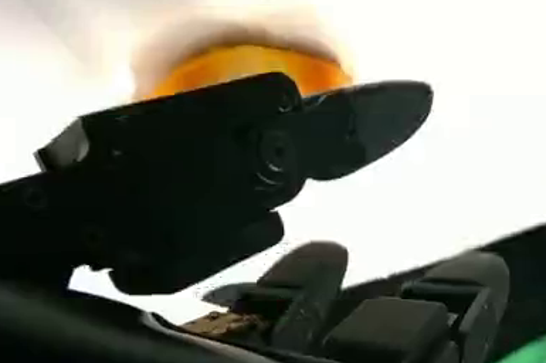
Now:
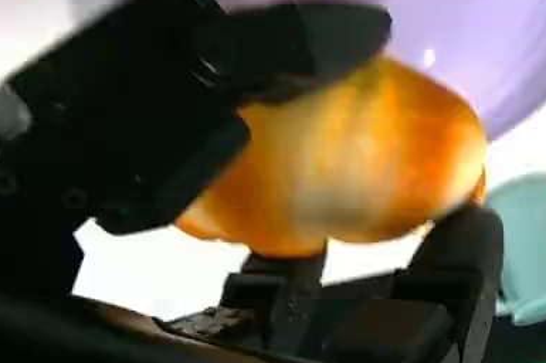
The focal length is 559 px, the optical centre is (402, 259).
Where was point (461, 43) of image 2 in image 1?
out of view
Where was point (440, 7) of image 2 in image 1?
out of view
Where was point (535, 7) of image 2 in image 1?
out of view
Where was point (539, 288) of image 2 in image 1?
out of view
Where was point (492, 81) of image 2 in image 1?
out of view
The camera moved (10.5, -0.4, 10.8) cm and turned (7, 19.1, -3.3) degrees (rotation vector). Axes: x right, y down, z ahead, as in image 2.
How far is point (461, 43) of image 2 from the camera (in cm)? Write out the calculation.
Match in image 1: out of view, so can't triangulate
Estimated depth ≈ 24.6 cm
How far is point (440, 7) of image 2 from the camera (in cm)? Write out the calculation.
Match in image 1: out of view, so can't triangulate
Estimated depth ≈ 22.3 cm
